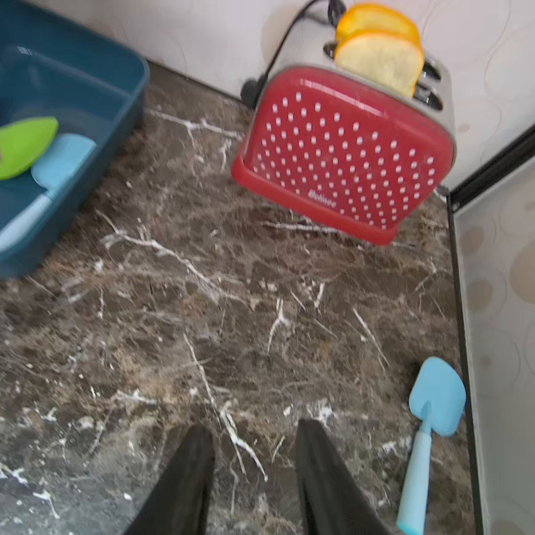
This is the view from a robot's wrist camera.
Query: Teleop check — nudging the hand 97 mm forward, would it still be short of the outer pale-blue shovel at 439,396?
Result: yes
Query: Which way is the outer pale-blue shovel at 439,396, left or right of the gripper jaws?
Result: right
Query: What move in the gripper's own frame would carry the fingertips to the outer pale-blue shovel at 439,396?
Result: 240 mm to the right, 231 mm down and 220 mm forward
